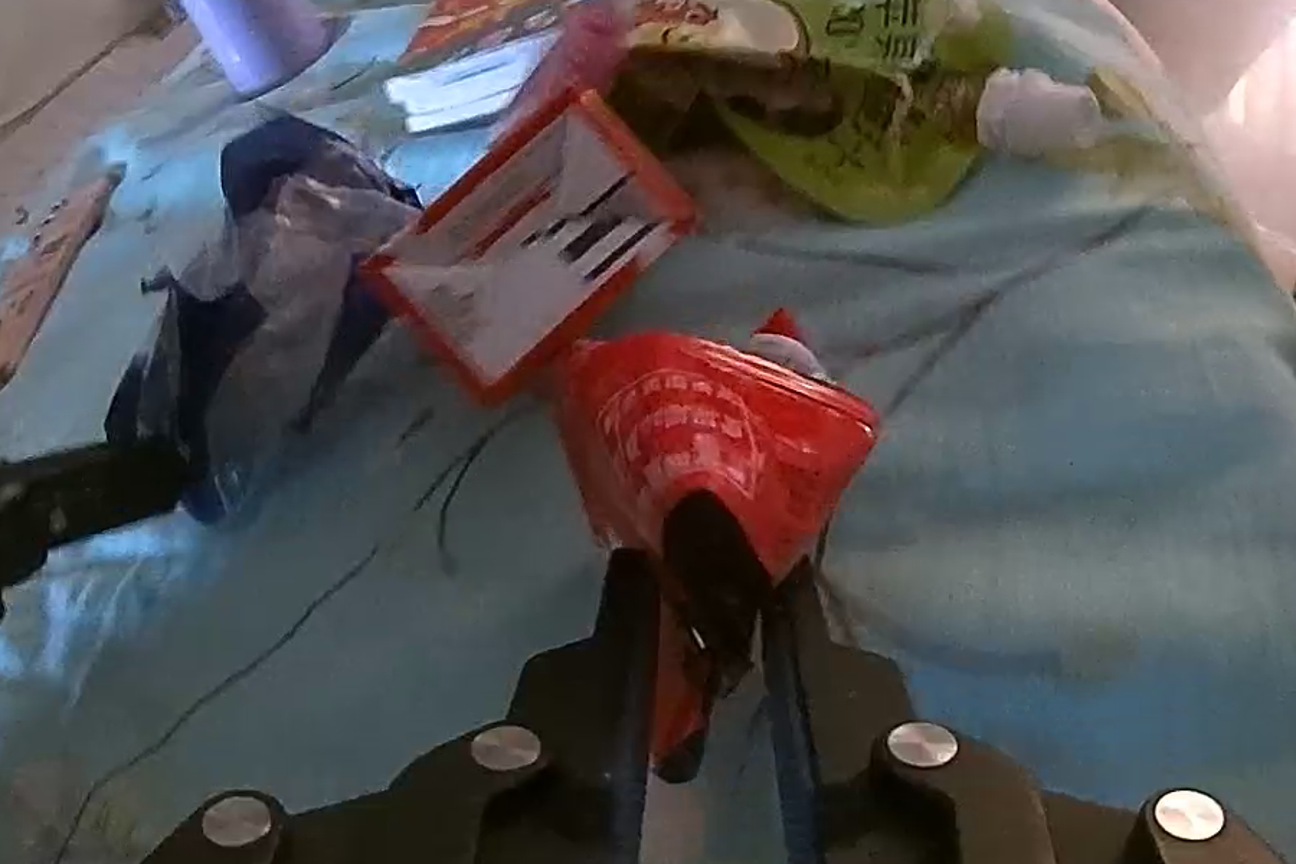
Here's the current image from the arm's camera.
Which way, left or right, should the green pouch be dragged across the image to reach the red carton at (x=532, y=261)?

left

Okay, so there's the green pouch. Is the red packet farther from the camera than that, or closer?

closer

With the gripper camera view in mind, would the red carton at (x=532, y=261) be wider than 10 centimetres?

No

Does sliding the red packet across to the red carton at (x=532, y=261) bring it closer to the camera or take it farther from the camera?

farther

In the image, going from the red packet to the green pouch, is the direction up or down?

up

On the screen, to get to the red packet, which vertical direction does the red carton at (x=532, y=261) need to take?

down

